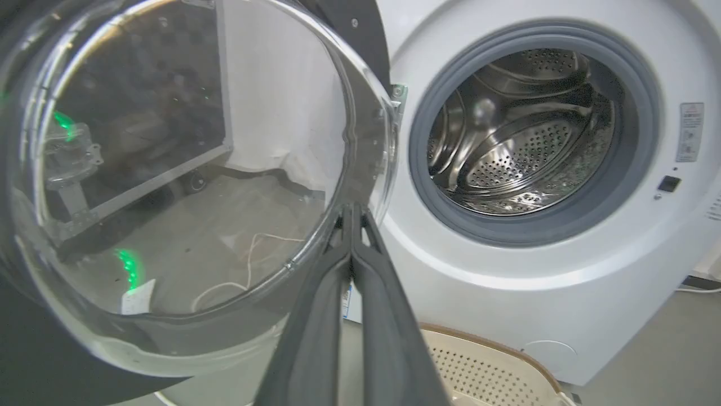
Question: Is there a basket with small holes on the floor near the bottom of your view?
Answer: Yes, there is.

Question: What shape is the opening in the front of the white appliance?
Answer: Round.

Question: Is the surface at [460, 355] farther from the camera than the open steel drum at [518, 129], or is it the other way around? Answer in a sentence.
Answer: Measured from the camera, the farther of the surface at [460, 355] and the open steel drum at [518, 129] is the open steel drum at [518, 129].

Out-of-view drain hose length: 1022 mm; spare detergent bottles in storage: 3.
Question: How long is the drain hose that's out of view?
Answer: The drain hose is 1022 mm long.

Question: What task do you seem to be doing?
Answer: You seem to be opening or closing the door of a front-loading washing machine.

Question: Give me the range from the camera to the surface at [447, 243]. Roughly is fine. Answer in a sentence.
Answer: The range from the camera to the surface at [447, 243] is 50 cm.

